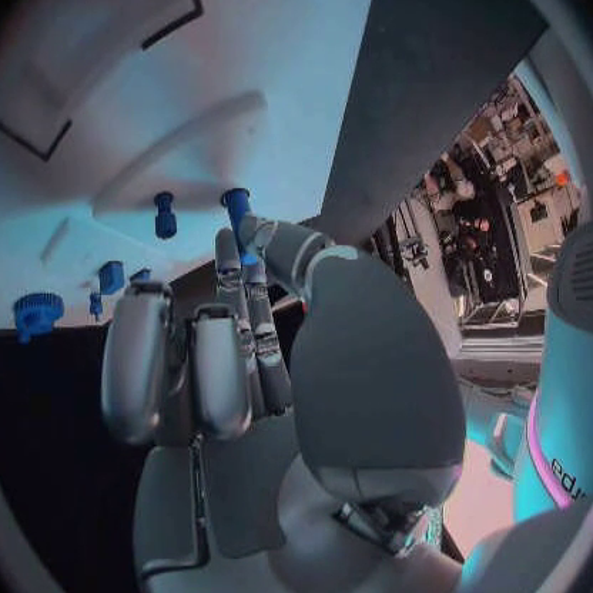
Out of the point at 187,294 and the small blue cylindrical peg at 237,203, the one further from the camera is the point at 187,294.
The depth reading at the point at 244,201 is thirteen centimetres.
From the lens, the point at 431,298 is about two hundred forty-one centimetres away.
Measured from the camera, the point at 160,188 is nine centimetres away.
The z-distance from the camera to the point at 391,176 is twenty-one centimetres.
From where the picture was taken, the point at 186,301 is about thirty-four centimetres away.
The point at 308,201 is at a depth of twenty centimetres.
